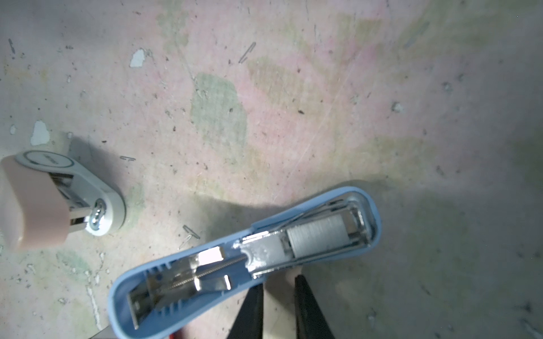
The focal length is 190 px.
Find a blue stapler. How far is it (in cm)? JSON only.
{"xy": [219, 271], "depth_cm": 8.3}
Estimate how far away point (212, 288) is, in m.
0.081
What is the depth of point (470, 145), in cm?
7.8
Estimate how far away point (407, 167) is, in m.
0.084
